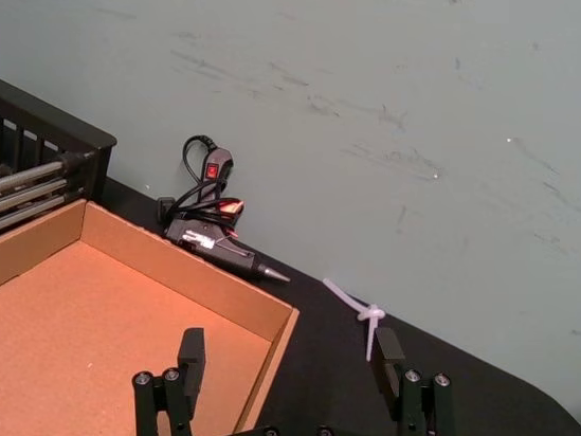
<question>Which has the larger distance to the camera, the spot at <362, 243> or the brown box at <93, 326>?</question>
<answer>The spot at <362, 243></answer>
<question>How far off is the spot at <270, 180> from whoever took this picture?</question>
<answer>0.415 m</answer>
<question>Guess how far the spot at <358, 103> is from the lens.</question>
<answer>0.368 m</answer>
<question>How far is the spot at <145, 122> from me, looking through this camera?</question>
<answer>0.432 m</answer>
